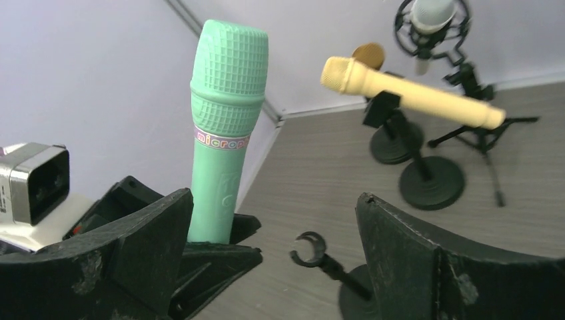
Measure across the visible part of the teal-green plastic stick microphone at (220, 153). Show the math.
Physical size: about 14.3 cm
Endpoints: (210, 241), (235, 24)
Size in the image = sqrt((235 - 210)^2 + (241 - 24)^2) = 218 px
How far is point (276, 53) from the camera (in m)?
0.776
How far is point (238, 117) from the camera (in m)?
0.166
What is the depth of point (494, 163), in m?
0.474
